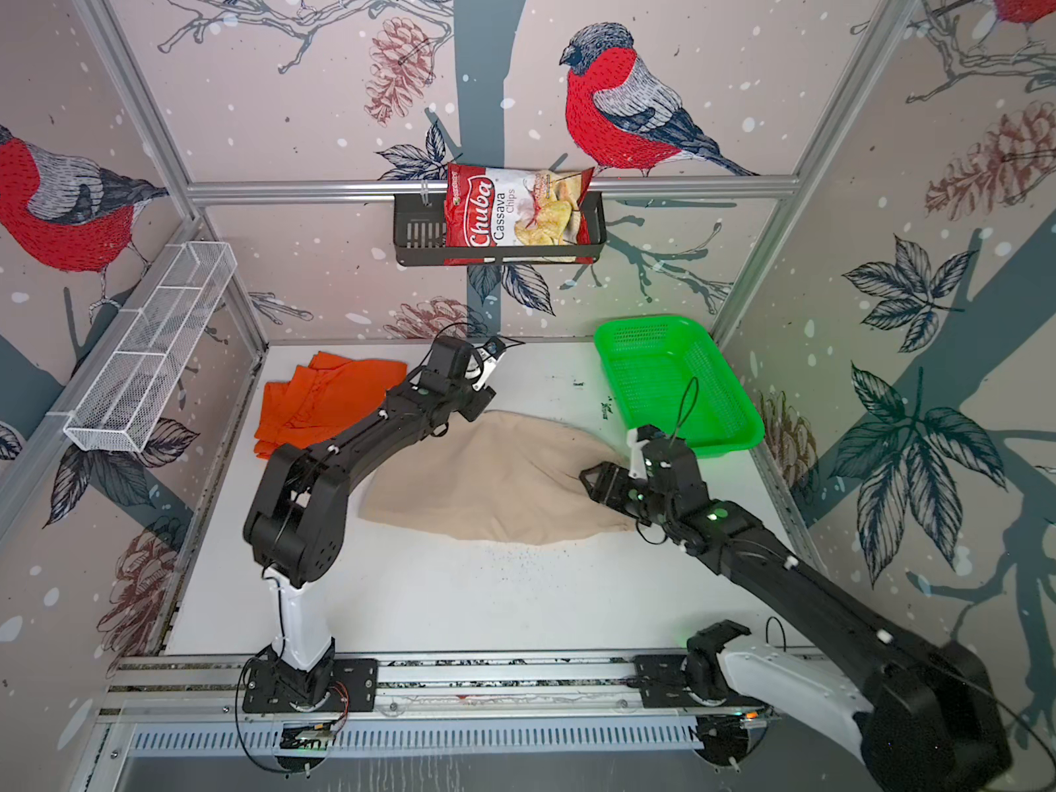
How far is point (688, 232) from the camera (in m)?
1.053
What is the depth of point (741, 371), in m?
1.183
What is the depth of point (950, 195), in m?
0.655
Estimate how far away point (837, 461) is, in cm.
87.7
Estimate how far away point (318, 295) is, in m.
1.169
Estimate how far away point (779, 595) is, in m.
0.510
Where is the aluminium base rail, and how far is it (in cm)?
(515, 688), 75.9 cm
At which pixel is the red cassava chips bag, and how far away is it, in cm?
(488, 206), 88.9 cm
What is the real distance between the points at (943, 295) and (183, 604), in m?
1.279
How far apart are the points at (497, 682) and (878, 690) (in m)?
0.510
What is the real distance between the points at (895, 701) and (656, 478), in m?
0.307
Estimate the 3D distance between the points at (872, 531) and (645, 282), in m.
0.652
